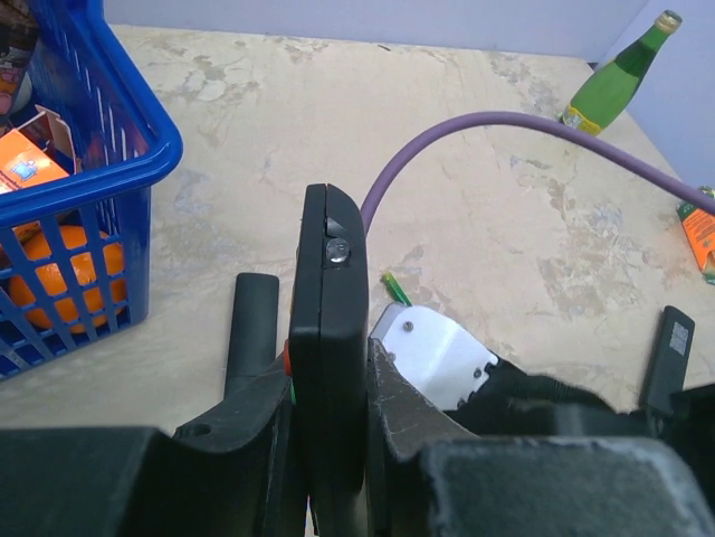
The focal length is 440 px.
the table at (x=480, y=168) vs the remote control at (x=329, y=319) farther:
the table
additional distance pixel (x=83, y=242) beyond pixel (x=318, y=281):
152 mm
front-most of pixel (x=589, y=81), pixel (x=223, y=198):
pixel (x=223, y=198)
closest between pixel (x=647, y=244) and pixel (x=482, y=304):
pixel (x=482, y=304)
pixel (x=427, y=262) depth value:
466 mm
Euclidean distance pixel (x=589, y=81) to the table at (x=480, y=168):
233 mm
